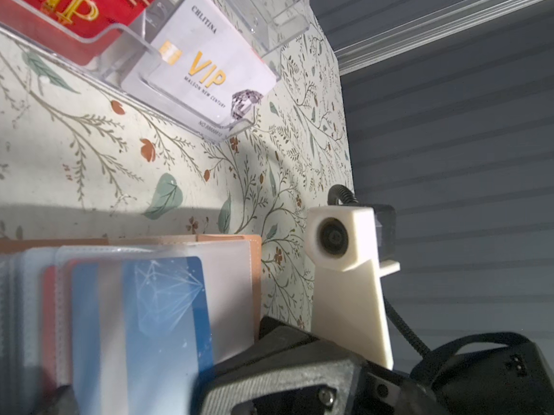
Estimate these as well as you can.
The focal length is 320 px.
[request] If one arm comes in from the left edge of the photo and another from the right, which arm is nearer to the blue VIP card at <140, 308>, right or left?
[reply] Left.
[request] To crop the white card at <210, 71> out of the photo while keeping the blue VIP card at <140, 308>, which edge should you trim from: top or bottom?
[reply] Top.
